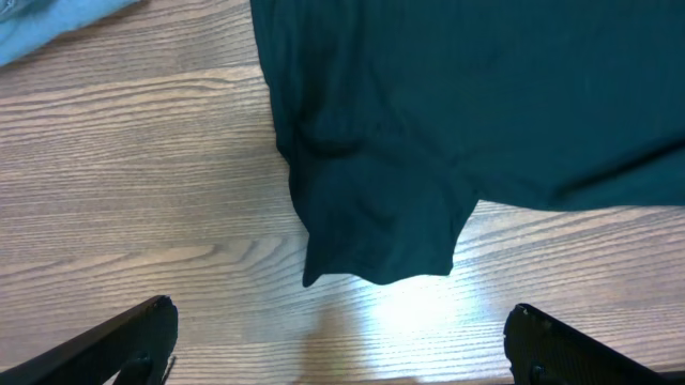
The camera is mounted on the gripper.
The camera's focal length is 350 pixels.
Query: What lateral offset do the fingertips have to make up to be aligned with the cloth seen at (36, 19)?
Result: Left by 8.7 inches
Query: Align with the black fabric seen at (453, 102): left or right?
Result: Right
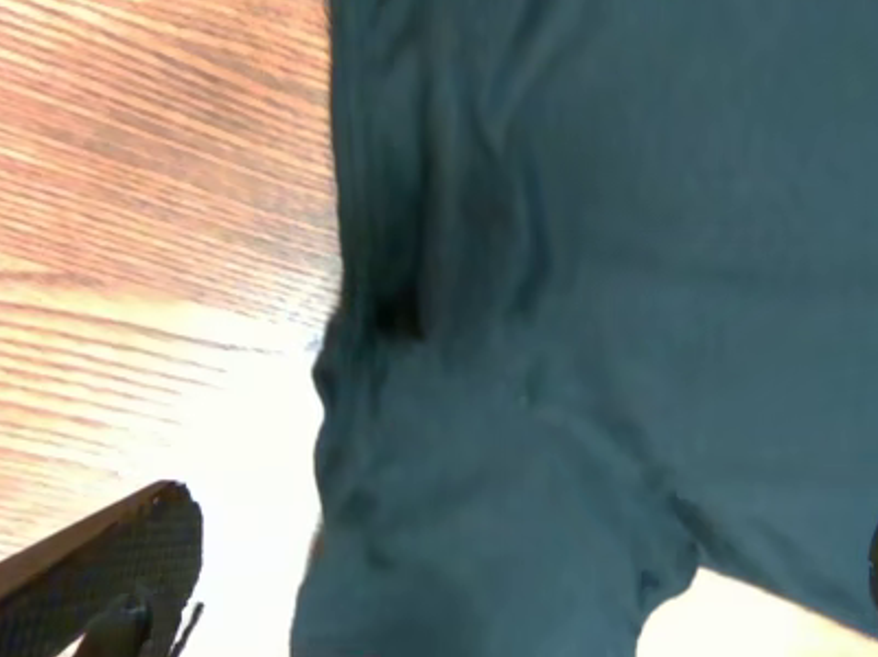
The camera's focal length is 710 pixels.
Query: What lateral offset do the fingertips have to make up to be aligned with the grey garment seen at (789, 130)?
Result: Right by 3.6 inches
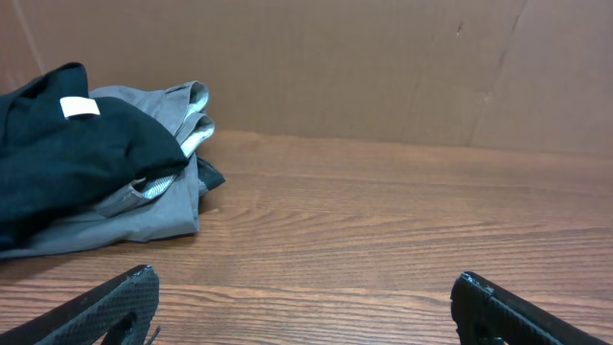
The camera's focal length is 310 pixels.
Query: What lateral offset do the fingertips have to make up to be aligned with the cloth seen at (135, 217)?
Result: Left by 6.7 inches
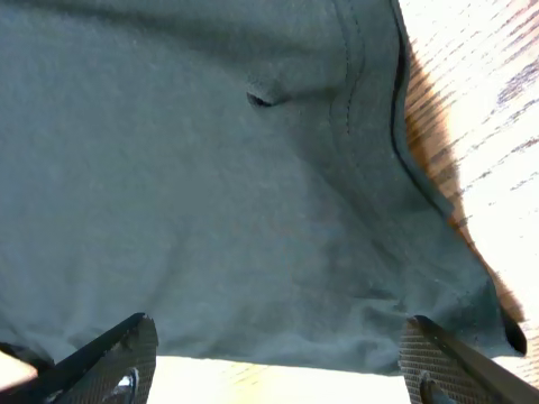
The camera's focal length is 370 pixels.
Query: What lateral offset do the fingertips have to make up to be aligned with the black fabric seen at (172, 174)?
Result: Left by 2.3 inches
